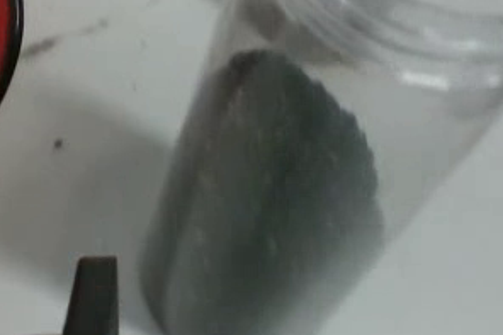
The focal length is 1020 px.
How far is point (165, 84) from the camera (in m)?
0.37
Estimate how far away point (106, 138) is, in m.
0.35
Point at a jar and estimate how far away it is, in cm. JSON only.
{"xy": [371, 50], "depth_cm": 18.2}
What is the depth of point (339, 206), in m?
0.23
